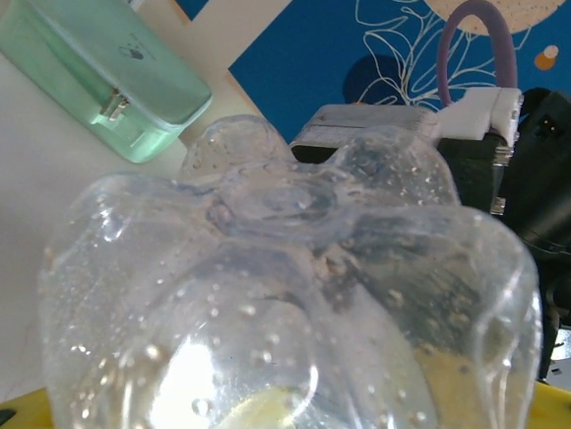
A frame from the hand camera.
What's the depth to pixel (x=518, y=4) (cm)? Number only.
55.9

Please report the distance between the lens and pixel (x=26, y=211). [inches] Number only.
15.7

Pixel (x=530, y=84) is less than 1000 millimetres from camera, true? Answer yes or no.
Yes

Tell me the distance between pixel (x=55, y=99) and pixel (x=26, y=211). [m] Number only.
0.193

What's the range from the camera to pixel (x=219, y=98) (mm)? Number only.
744

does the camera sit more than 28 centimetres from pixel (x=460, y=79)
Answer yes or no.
Yes

